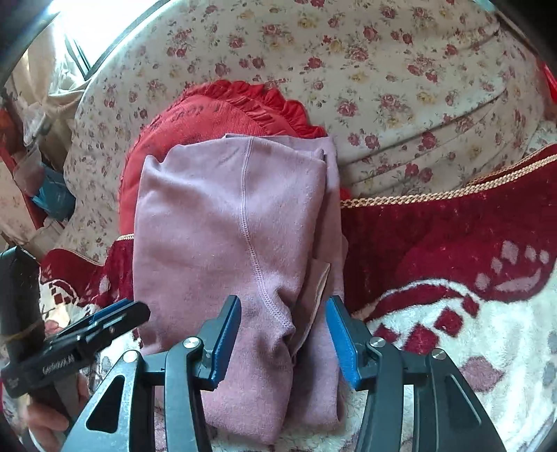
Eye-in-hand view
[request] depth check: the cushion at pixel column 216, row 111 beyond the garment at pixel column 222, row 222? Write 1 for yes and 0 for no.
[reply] 1
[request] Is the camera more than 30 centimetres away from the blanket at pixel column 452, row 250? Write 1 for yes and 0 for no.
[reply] 0
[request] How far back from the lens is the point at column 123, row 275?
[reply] roughly 25.3 centimetres
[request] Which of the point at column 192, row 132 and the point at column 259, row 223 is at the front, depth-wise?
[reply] the point at column 259, row 223
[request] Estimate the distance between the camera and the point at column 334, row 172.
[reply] roughly 17.9 centimetres
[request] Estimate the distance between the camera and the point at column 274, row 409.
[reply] roughly 10.6 centimetres
